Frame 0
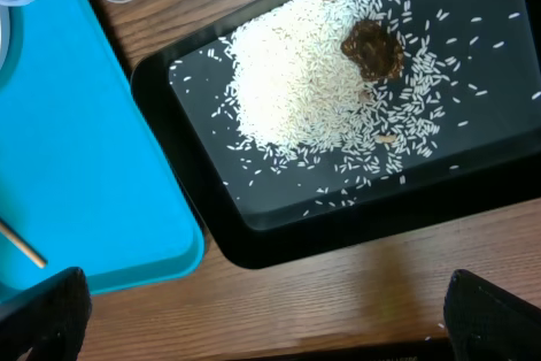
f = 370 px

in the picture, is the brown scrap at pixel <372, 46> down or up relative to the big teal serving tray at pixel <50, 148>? up
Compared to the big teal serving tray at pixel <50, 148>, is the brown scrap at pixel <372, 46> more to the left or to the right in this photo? right
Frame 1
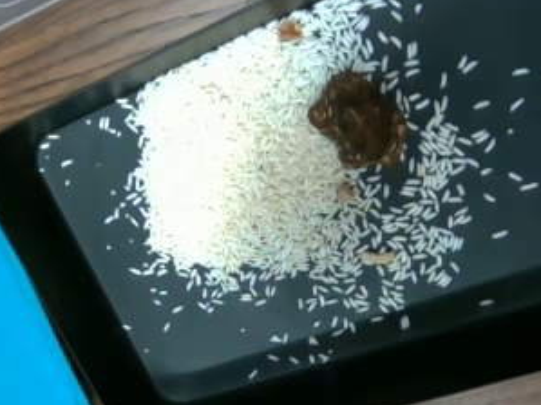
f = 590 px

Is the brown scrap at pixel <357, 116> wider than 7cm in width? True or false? false
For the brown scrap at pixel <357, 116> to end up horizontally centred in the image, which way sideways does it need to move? left
